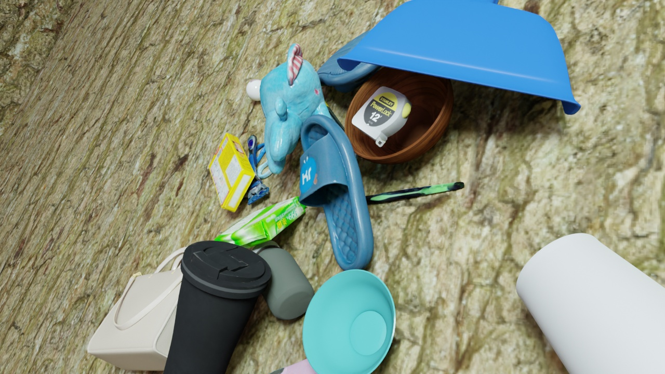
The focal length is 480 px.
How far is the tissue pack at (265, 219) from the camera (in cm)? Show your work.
Endpoints: (215, 240), (298, 198)
Physical size ≈ 13.2 cm
Size in pixels = √((298 − 215)² + (240 − 198)²) = 93 px
Distance = focal length × physical size ÷ size in pixels = 480 × 13.2 ÷ 93 = 68.1 cm
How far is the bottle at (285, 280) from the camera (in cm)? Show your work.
Endpoints: (264, 242), (299, 316)
Physical size ≈ 10.8 cm
Size in pixels = √((299 − 264)² + (316 − 242)²) = 82 px
Distance = focal length × physical size ÷ size in pixels = 480 × 10.8 ÷ 82 = 63.2 cm
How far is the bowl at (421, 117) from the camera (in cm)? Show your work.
Endpoints: (346, 115), (451, 115)
Physical size ≈ 13.3 cm
Size in pixels = 451 − 346 = 105 px
Distance = focal length × physical size ÷ size in pixels = 480 × 13.3 ÷ 105 = 60.8 cm
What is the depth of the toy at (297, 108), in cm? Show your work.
Endpoints: (297, 44), (261, 177)
Physical size ≈ 20.4 cm
Size in pixels = √((297 − 261)² + (177 − 44)²) = 138 px
Distance = focal length × physical size ÷ size in pixels = 480 × 20.4 ÷ 138 = 71.0 cm
